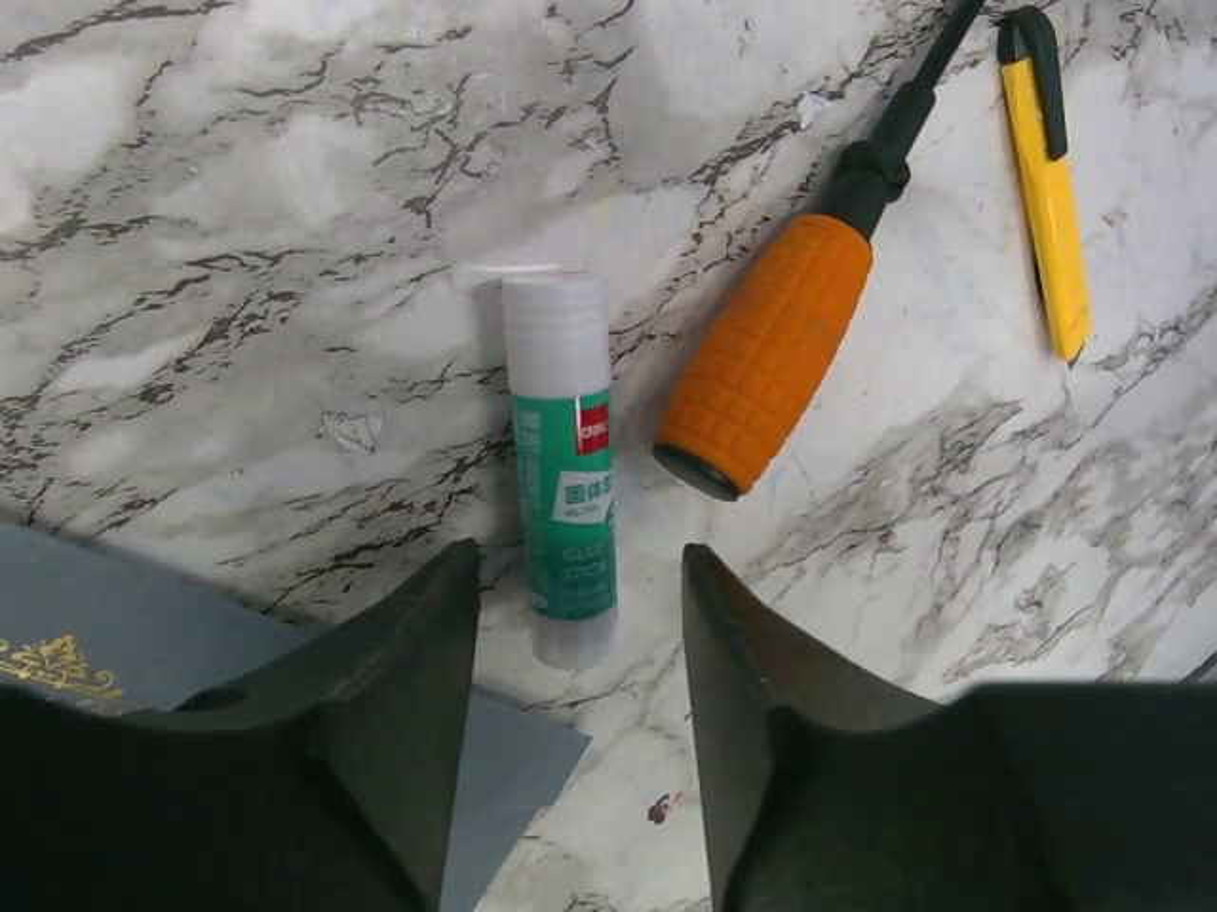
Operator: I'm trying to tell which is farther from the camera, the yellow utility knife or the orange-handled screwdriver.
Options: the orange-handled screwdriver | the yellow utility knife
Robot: the yellow utility knife
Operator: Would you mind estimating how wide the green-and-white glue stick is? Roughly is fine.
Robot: 2 cm
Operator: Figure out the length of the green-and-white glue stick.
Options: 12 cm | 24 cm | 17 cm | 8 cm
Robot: 8 cm
